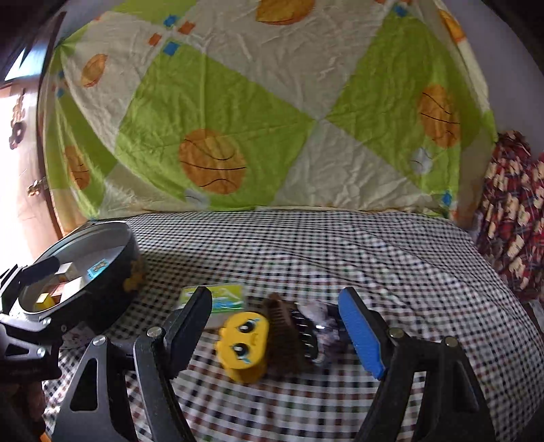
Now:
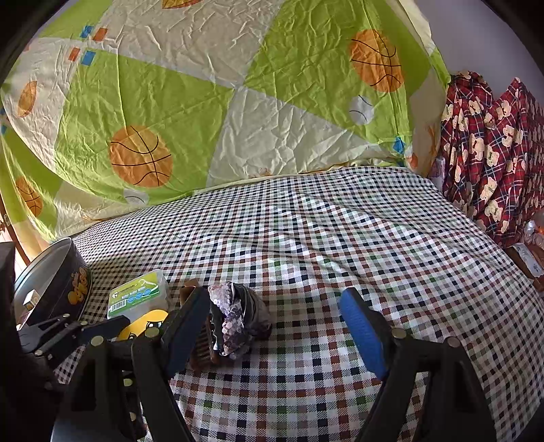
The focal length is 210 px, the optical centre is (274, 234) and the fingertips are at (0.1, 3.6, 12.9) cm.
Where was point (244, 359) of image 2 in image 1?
[325, 367]
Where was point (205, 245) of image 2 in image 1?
[279, 263]
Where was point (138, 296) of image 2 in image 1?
[216, 305]
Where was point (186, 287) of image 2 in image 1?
[268, 299]
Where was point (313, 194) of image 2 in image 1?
[374, 233]
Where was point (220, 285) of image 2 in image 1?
[311, 303]
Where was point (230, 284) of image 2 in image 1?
[321, 303]
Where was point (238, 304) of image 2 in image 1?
[333, 320]
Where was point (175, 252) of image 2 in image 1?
[246, 263]
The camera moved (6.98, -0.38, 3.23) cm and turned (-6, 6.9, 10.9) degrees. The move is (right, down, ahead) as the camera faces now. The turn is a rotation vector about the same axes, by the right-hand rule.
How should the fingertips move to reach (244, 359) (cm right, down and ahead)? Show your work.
In image 1: (325, 367)
Lens distortion: too large to triangulate
Depth ≈ 14.2 cm
Right of the camera ≈ -2.3 cm
Down from the camera ≈ 9.8 cm
From the fingertips = (right, down, depth) - fingertips = (-2.3, 9.8, 14.2) - (0.1, 3.6, 12.9) = (-2.4, 6.2, 1.3) cm
Between the fingers? no
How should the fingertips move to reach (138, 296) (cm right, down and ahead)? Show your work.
In image 1: (216, 305)
Lens distortion: too large to triangulate
Depth ≈ 17.7 cm
Right of the camera ≈ -14.1 cm
Down from the camera ≈ 6.5 cm
From the fingertips = (right, down, depth) - fingertips = (-14.1, 6.5, 17.7) - (0.1, 3.6, 12.9) = (-14.2, 2.9, 4.8) cm
Between the fingers? no
